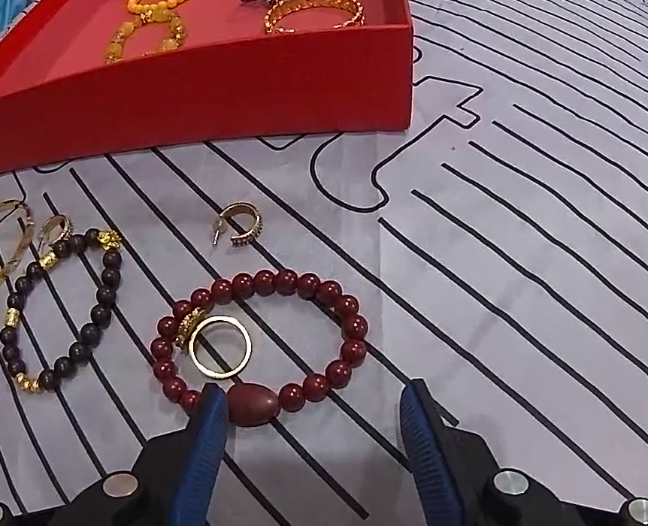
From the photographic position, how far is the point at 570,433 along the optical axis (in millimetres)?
120

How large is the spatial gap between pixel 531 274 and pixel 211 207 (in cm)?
12.4

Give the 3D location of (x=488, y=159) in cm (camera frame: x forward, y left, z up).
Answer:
(17.9, -6.7, 4.3)

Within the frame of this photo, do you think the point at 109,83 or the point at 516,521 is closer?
the point at 516,521

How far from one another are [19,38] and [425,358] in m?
0.309

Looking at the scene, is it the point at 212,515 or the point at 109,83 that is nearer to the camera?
the point at 212,515

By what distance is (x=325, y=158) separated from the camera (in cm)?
18.8

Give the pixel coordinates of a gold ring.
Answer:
(221, 348)

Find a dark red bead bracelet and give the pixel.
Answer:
(266, 282)

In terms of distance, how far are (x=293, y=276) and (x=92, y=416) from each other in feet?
0.283

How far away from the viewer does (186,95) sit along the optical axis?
0.176 m

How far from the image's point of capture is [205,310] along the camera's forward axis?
6.19 inches

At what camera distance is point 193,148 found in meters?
0.202

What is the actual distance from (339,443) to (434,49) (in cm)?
20.1

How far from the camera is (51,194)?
0.662 ft

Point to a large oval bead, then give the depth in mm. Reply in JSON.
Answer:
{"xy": [255, 404], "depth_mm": 132}

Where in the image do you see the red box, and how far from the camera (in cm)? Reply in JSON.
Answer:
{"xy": [191, 122], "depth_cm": 19.0}

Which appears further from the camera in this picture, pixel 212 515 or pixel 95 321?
pixel 95 321

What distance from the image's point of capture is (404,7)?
0.162 m

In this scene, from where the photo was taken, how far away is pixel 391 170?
0.181 m

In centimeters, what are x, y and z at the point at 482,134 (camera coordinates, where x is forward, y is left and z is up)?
(18.7, -6.8, 5.6)
